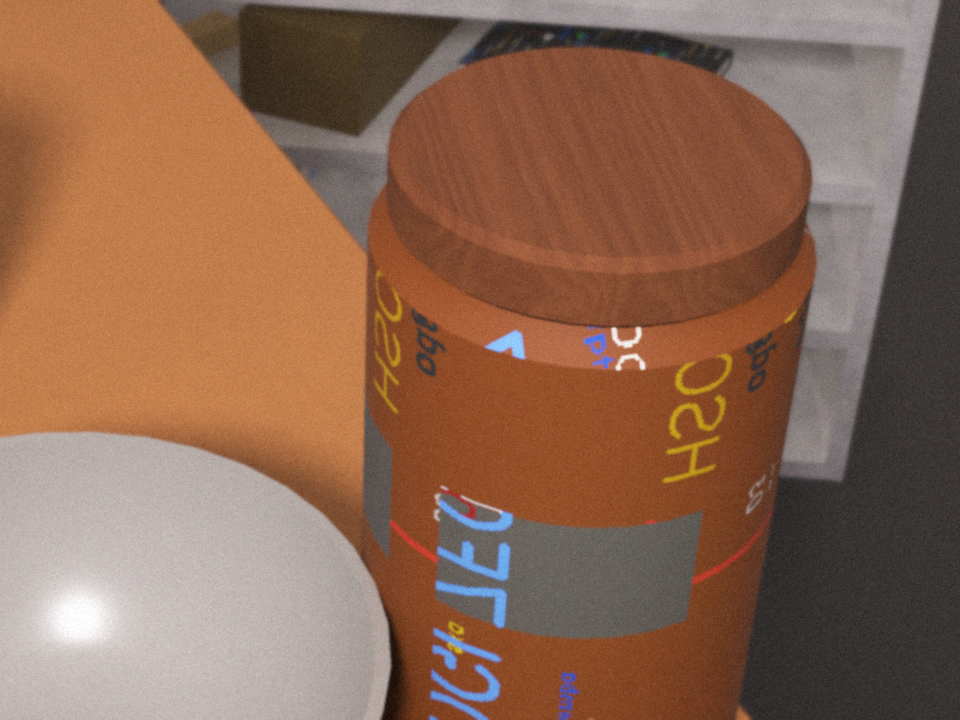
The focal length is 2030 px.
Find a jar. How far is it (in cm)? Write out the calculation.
Position in the image: (579, 385)
Edge pixels: (365, 381), (794, 389)
Size in pixels = sqrt((794 - 365)^2 + (389 - 381)^2) = 429 px
Physical size: about 8.2 cm
Depth = focal length * physical size / size in pixels = 2030 * 8.2 / 429 = 38.8 cm
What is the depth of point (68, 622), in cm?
46.2
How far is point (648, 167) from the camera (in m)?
0.370
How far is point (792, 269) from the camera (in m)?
0.375
